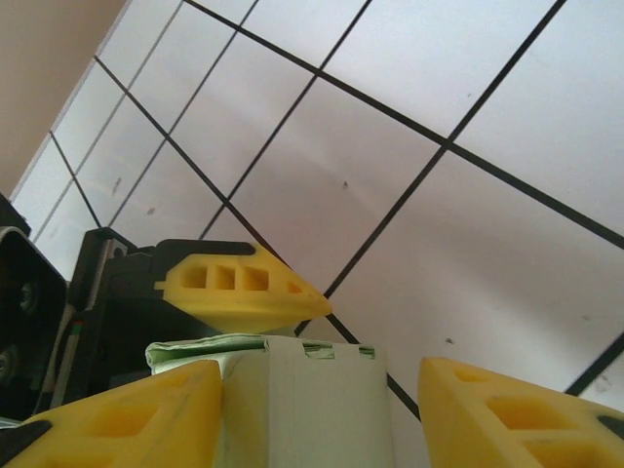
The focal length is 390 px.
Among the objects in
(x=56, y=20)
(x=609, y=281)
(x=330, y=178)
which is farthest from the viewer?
(x=56, y=20)

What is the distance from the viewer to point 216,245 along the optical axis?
0.523 ft

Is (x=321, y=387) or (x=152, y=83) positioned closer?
(x=321, y=387)

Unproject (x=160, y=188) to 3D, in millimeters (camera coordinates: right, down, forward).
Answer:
(-117, -38, 297)

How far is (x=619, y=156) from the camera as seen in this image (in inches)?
5.67

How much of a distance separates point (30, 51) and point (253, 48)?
0.328 m

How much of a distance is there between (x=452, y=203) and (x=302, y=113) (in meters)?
0.111

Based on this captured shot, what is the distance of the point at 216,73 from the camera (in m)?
0.293

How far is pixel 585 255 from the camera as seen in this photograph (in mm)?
142

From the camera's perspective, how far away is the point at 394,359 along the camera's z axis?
17.1 cm

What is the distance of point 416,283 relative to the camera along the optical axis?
0.174 m

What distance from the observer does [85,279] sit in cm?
15.9

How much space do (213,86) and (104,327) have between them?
0.210m

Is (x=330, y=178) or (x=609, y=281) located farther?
(x=330, y=178)

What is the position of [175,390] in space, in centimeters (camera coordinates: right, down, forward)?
(-2.7, 3.0, 7.5)

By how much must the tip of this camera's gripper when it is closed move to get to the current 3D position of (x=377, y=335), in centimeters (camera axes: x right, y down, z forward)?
(2.8, 1.1, 8.5)

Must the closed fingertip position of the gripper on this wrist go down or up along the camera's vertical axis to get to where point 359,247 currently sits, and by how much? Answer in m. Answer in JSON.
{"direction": "up", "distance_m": 0.030}

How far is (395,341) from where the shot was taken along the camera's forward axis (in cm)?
17.3

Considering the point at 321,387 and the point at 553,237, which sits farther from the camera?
the point at 553,237

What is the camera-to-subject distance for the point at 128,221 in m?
0.310

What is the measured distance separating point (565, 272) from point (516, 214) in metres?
0.029

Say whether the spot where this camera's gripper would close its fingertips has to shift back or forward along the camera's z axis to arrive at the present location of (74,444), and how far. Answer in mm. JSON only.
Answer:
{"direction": "back", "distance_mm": 34}

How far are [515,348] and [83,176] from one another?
1.271 ft

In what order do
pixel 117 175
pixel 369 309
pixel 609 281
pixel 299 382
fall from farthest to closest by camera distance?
pixel 117 175 → pixel 369 309 → pixel 609 281 → pixel 299 382

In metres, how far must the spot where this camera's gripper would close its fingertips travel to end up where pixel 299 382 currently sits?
0.006

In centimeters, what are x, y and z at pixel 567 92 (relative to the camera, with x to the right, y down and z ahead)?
(10.7, -6.1, 15.9)

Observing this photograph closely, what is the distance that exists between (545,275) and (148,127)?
31.1cm
